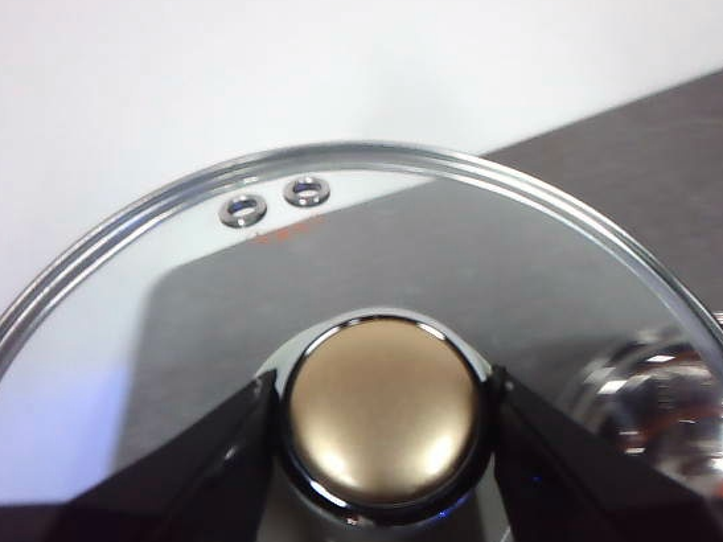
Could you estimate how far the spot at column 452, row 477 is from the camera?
approximately 104 millimetres
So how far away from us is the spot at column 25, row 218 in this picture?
approximately 776 millimetres
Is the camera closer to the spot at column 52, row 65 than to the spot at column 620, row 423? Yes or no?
no
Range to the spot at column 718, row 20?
approximately 749 millimetres
